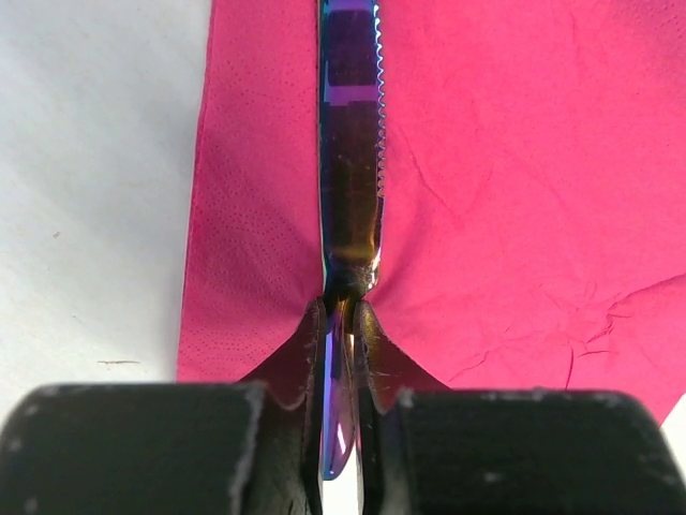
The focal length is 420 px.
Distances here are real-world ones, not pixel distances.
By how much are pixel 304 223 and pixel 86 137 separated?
7.0 cm

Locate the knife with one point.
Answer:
(352, 160)

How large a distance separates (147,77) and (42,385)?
13.3 centimetres

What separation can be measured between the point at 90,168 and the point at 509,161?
129 millimetres

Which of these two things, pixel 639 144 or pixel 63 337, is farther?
pixel 63 337

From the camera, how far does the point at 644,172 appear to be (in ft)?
0.422

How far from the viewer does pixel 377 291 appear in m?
0.148

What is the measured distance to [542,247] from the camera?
140mm

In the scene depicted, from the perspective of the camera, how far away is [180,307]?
0.498 ft

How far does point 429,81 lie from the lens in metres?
0.117

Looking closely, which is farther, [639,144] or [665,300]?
[665,300]

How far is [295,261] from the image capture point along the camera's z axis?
14.3 centimetres

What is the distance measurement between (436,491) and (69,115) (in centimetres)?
14.0

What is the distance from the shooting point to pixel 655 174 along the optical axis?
129mm

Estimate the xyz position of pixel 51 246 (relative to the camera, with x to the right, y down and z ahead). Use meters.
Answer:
(-0.100, -0.005, 0.140)

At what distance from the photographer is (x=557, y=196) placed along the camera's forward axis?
0.132m

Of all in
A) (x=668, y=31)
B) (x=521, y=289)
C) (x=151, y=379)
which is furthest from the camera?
(x=151, y=379)

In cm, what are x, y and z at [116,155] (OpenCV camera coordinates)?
(-7.0, -3.2, 12.7)
